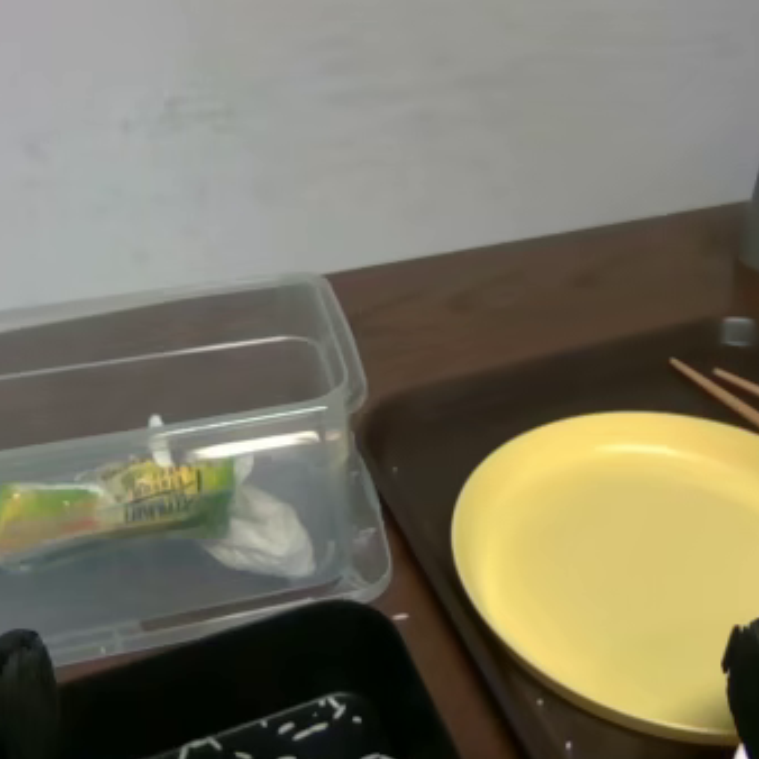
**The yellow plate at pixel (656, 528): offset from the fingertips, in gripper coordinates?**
It's 12.6 cm right, 12.8 cm down and 20.7 cm forward in the gripper's frame.

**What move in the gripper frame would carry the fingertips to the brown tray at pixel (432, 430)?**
The TCP reaches the brown tray at pixel (432, 430) after a tool-frame translation of 2.7 cm right, 12.3 cm down and 29.6 cm forward.

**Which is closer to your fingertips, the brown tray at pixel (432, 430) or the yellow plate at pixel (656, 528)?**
The yellow plate is the closer one.

